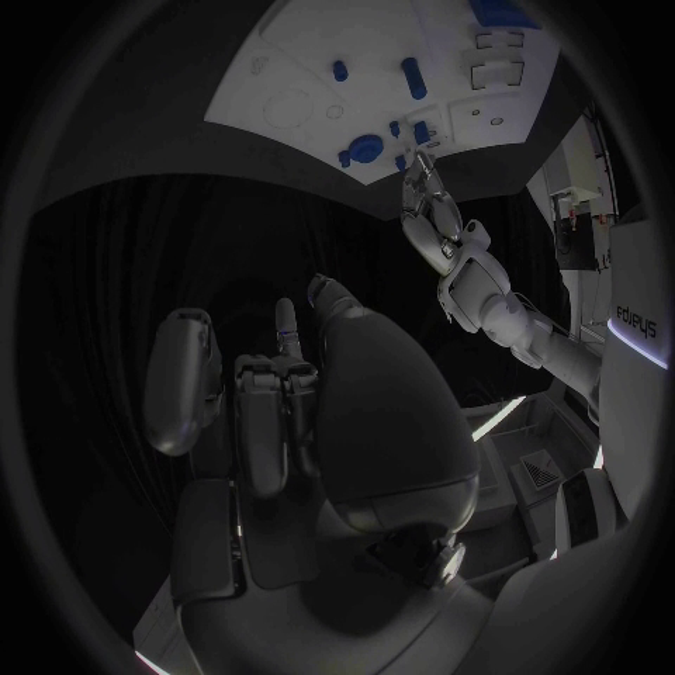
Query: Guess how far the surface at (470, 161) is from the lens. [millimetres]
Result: approximately 298 millimetres
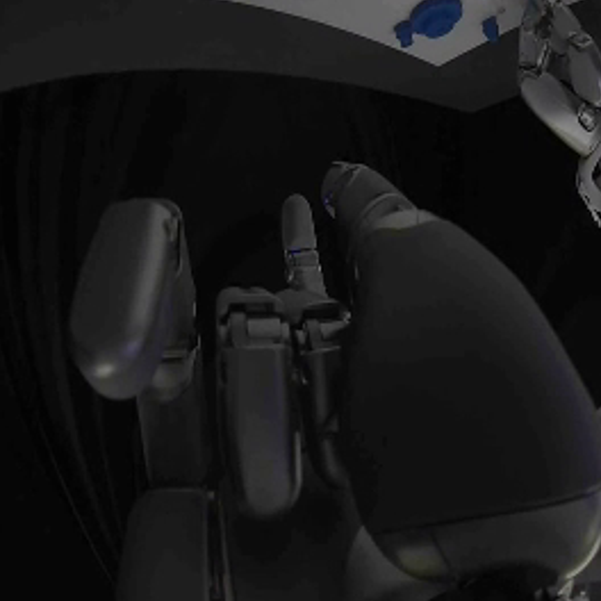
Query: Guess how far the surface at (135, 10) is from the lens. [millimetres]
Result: approximately 189 millimetres
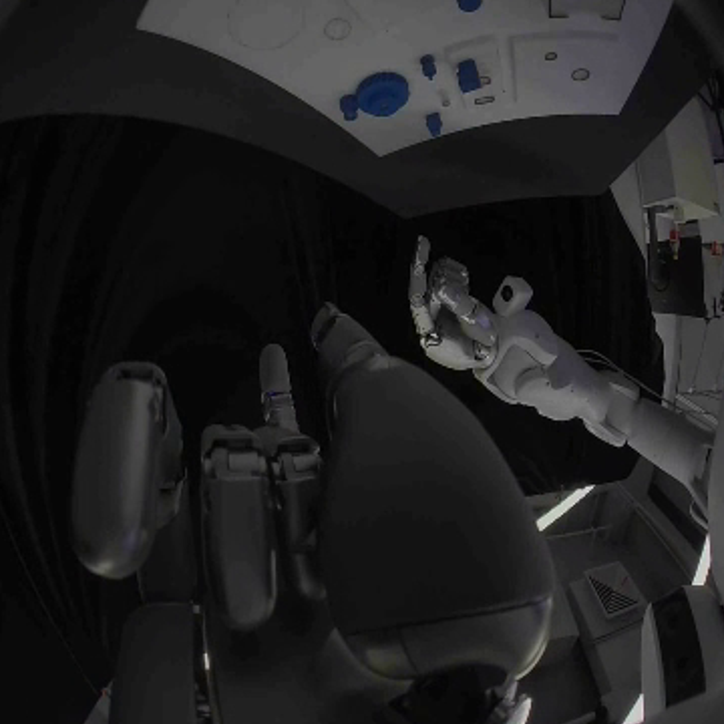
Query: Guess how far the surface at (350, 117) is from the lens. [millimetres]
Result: approximately 282 millimetres
